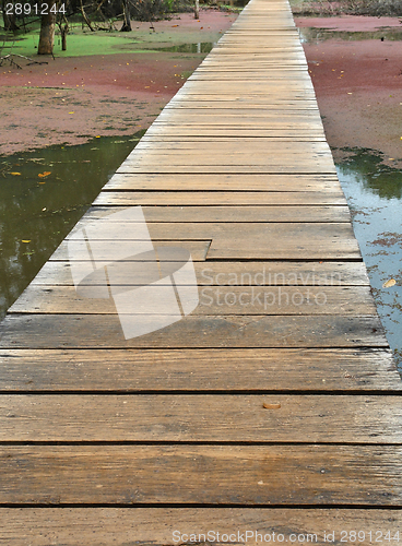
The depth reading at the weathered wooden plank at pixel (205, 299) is 3.56 m.
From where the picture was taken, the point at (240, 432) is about 2.88 m away.
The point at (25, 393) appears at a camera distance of 3.05 m.
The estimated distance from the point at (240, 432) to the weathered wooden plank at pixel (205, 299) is 0.81 m.
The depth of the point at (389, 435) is 2.85 m.
